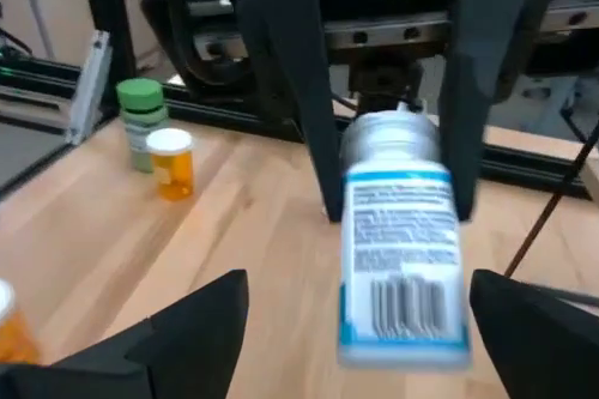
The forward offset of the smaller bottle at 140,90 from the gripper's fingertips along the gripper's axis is 33.1 centimetres.
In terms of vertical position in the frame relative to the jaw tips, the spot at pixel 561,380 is further down.
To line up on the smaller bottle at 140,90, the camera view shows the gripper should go up.
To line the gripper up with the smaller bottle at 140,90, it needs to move 20.2 centimetres left.
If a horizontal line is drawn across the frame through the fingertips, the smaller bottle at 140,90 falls above it.
